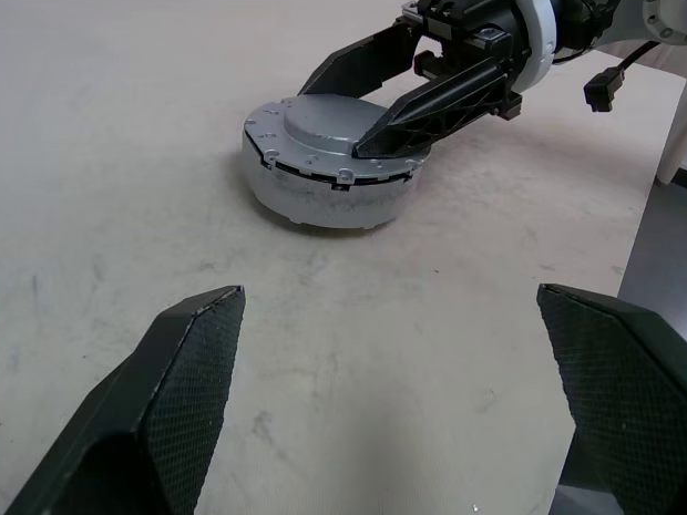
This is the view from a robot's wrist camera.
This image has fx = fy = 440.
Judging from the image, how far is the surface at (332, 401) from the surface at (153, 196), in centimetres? 13.8 cm.
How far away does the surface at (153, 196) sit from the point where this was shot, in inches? 8.6 in.
